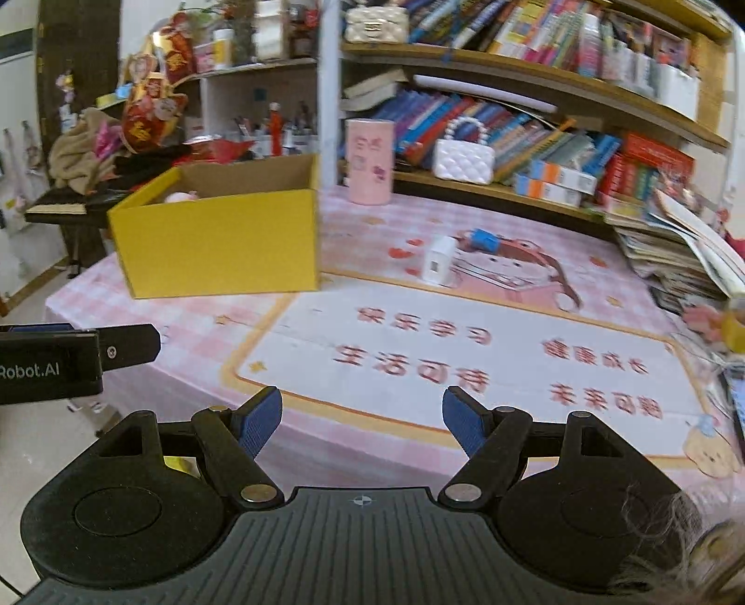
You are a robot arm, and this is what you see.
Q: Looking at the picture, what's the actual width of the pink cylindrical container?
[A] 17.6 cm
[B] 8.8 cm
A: [B] 8.8 cm
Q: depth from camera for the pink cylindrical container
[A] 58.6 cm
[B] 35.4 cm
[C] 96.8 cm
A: [A] 58.6 cm
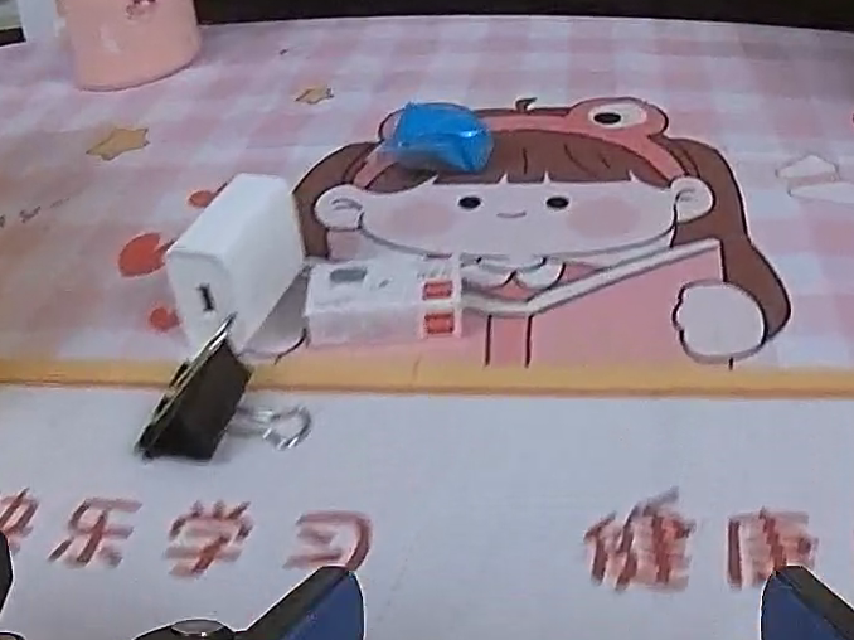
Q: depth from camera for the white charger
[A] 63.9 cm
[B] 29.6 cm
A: [B] 29.6 cm
